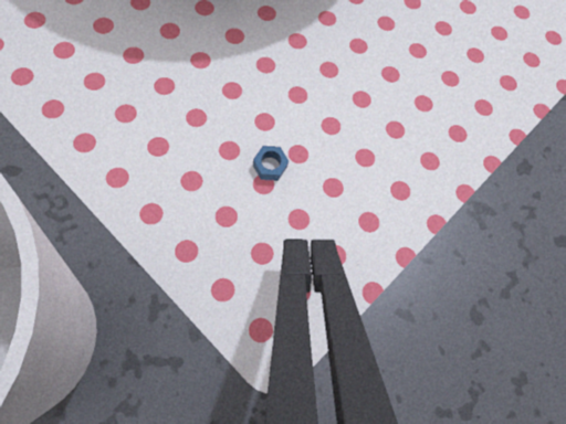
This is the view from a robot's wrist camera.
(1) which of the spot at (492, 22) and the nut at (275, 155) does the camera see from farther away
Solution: the spot at (492, 22)
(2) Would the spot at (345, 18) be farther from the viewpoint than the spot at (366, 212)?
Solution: yes
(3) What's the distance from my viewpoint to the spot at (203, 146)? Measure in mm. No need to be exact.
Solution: 191 mm
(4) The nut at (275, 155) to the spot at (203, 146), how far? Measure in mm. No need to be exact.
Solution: 31 mm
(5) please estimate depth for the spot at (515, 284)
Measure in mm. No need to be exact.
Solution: 188 mm
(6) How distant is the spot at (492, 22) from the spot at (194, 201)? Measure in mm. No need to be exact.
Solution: 176 mm
